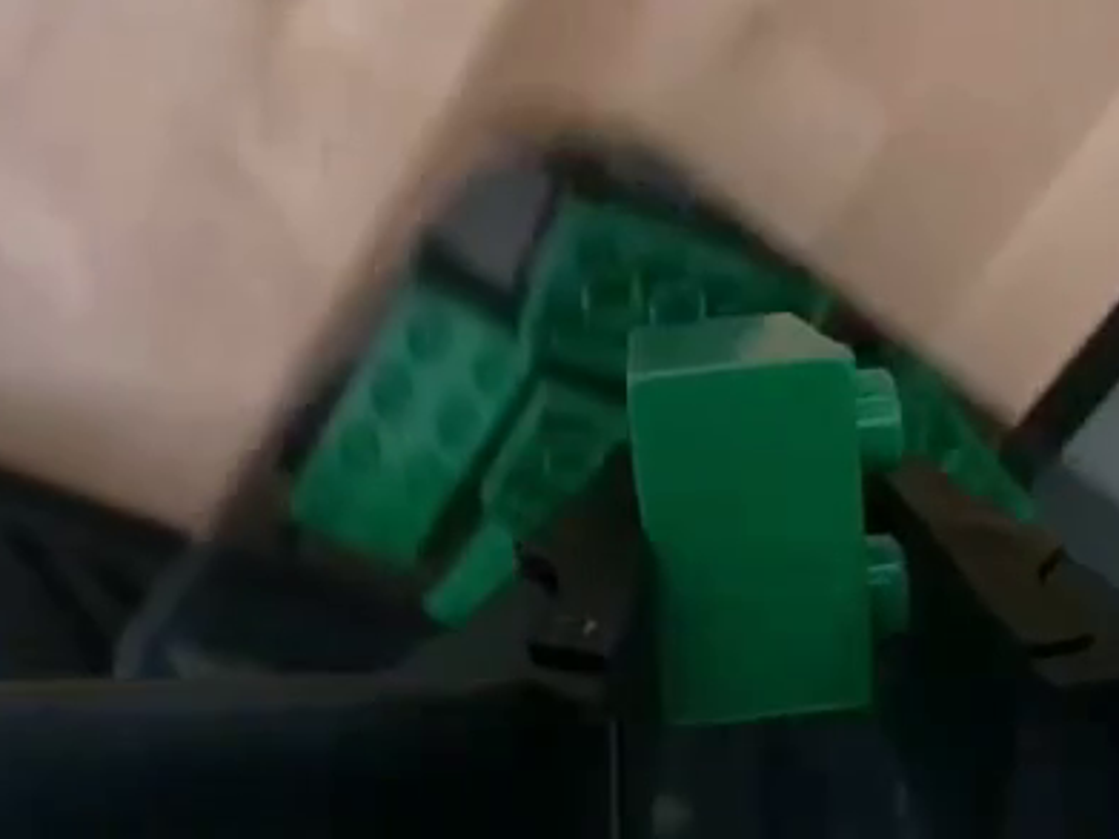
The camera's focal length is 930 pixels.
Operator: Wider than 59 millimetres? I mean the green block seen at (436, 382). (yes/no)
Robot: no
Operator: Tell me the distance between the green block seen at (436, 382) and the green slope brick seen at (633, 270).
Robot: 49 millimetres
Operator: Estimate depth: the green slope brick seen at (633, 270).
Robot: 201 millimetres
